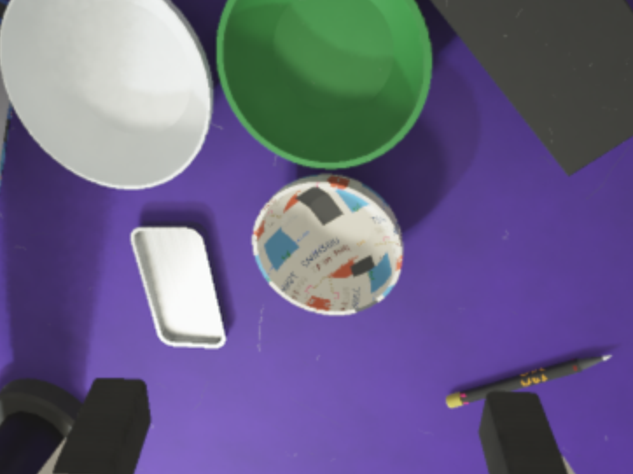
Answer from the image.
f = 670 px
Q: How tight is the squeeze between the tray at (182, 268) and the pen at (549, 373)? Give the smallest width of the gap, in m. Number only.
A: 0.16
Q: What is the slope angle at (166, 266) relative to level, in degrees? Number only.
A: 0
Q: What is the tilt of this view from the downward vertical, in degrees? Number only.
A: 32
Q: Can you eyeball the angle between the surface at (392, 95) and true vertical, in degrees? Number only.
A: 48
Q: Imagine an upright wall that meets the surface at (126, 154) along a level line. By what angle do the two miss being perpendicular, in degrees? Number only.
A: 42
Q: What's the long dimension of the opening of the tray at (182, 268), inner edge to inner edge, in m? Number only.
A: 0.09
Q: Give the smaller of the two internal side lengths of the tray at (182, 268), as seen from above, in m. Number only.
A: 0.05
